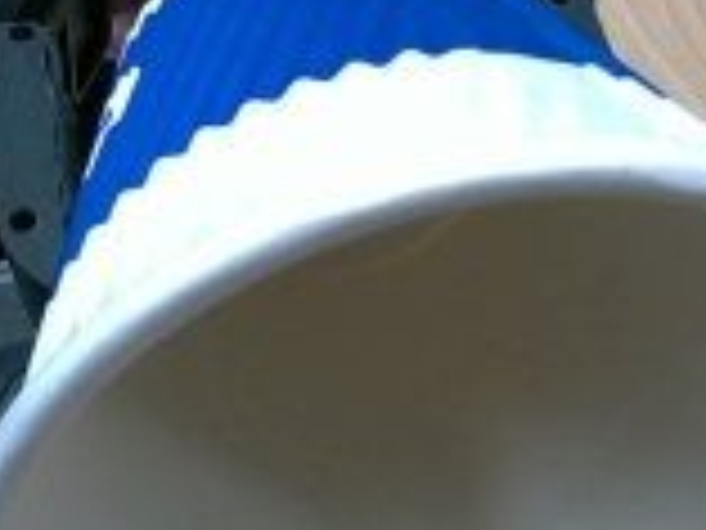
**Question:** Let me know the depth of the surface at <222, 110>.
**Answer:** That's 0.065 metres.

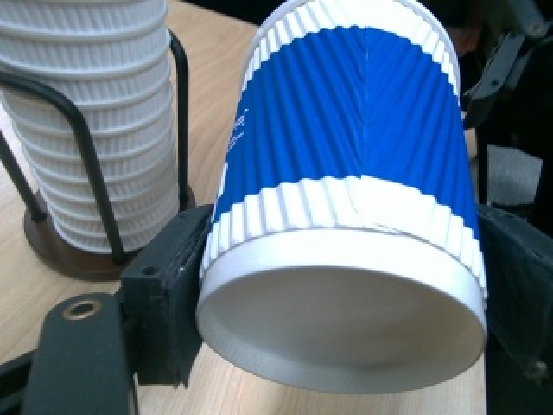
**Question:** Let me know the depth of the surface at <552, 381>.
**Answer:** That's 0.067 metres.

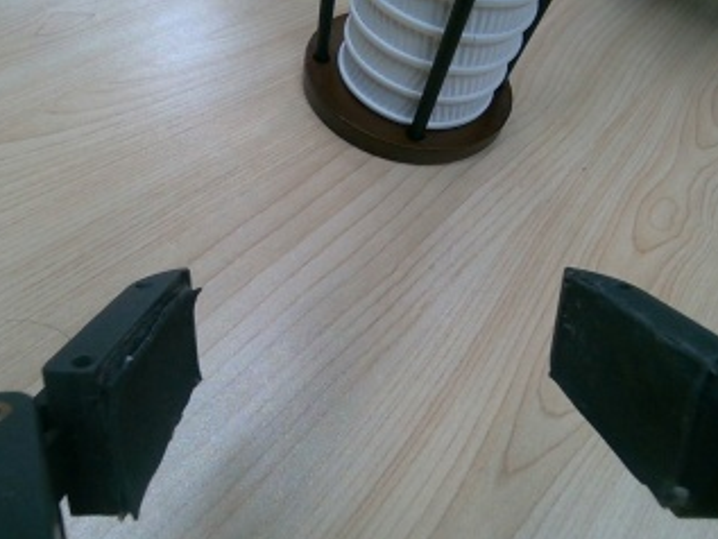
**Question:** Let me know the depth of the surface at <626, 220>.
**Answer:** That's 0.241 metres.

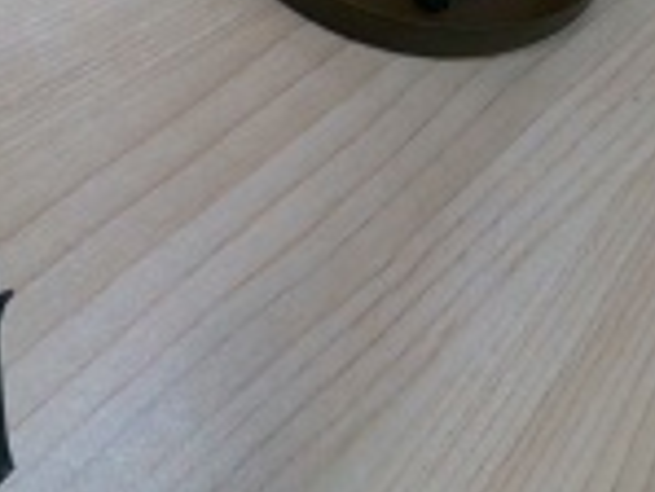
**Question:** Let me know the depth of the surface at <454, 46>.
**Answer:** That's 0.232 metres.

